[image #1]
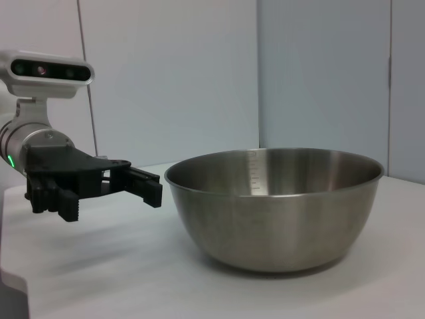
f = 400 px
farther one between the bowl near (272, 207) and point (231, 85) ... point (231, 85)
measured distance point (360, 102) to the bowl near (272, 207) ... 18.8 in
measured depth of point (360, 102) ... 28.6 in
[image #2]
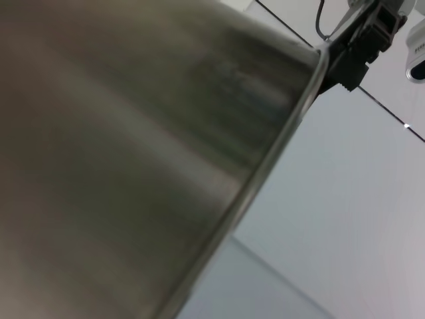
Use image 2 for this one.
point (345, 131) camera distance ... 30.0 in
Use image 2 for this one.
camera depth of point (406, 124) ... 29.0 in
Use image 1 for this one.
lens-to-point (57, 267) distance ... 16.5 in
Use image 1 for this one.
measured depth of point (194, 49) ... 35.4 in
